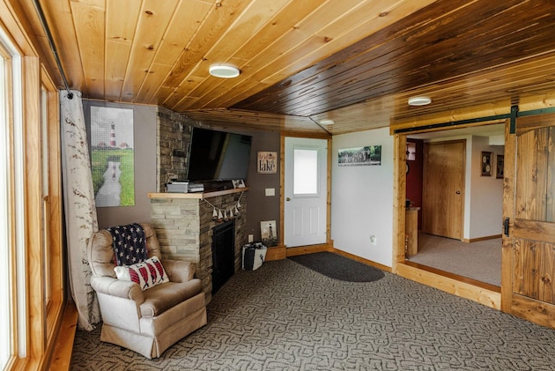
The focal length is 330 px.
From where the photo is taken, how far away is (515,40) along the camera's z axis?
173 cm

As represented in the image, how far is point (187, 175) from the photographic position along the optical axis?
11.8ft

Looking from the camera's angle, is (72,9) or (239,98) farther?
(239,98)

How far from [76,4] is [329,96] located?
6.92 ft

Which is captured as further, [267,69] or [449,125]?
[449,125]

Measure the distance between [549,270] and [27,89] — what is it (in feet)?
14.4

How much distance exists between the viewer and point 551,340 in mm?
2822

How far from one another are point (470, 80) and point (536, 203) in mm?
1584

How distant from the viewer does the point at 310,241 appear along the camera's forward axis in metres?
5.80

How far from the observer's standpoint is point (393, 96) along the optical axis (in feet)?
9.84

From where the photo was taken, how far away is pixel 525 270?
3244 millimetres

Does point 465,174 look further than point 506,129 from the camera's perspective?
Yes

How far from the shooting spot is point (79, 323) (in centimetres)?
293

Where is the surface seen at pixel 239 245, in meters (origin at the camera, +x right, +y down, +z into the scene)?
(-0.57, 0.89, 4.86)

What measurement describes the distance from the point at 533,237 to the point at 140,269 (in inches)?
146

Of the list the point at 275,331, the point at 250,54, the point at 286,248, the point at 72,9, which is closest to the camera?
the point at 72,9

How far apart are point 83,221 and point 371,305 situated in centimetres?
301

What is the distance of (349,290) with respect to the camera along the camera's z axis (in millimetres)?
3995

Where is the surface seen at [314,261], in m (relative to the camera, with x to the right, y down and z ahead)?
(0.59, 1.22, 5.25)

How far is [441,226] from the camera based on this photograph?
6775 mm

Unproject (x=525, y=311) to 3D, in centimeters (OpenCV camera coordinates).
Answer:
(245, 125, 323)

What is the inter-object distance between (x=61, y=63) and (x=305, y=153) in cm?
403

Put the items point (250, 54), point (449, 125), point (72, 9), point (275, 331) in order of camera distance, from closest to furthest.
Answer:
point (72, 9)
point (250, 54)
point (275, 331)
point (449, 125)
